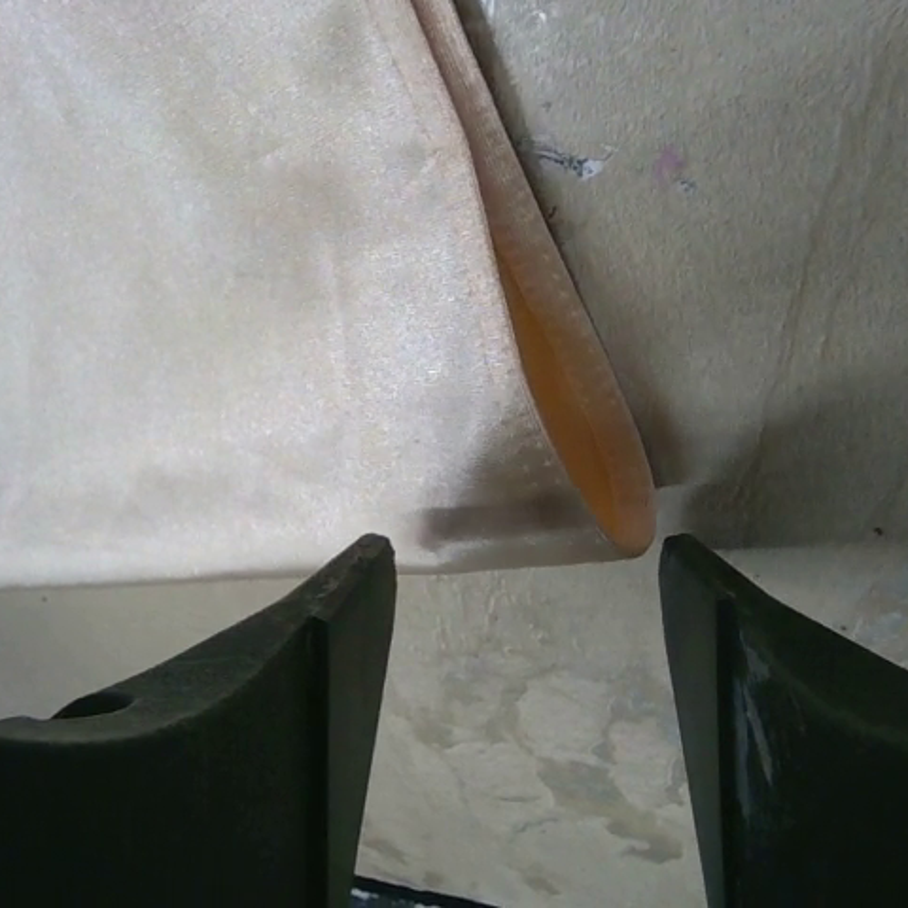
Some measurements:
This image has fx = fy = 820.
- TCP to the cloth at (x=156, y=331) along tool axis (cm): 5
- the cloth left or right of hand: left
